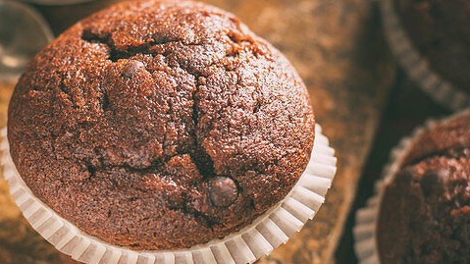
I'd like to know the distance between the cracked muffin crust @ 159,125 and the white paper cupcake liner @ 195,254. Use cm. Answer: It's about 3 cm.
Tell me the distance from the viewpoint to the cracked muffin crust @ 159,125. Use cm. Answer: Roughly 20 cm from the viewpoint.
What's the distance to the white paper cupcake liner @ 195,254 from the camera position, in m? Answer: About 0.21 m from the camera.
